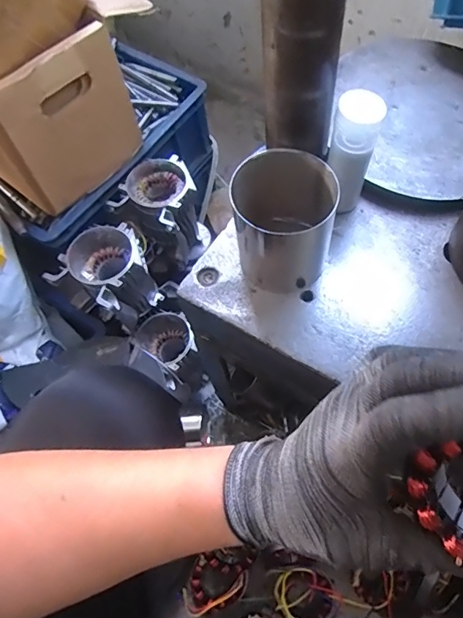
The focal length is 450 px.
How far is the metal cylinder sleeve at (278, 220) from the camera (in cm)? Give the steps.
Edges: (284, 148), (284, 293)
Real size ≈ 13.6 cm
Size in pixels = 293 - 148 = 145 px
Depth = focal length × real size / size in pixels = 450 × 13.6 / 145 = 42.2 cm
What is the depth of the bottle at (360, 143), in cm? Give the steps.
Edges: (376, 94), (338, 214)
Real size ≈ 12.3 cm
Size in pixels = √((376 - 338)² + (214 - 94)²) = 126 px
Depth = focal length × real size / size in pixels = 450 × 12.3 / 126 = 43.9 cm
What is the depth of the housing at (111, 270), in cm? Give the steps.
Edges: (63, 254), (163, 297)
Real size ≈ 17.2 cm
Size in pixels = √((163 - 63)² + (297 - 254)²) = 109 px
Depth = focal length × real size / size in pixels = 450 × 17.2 / 109 = 71.0 cm
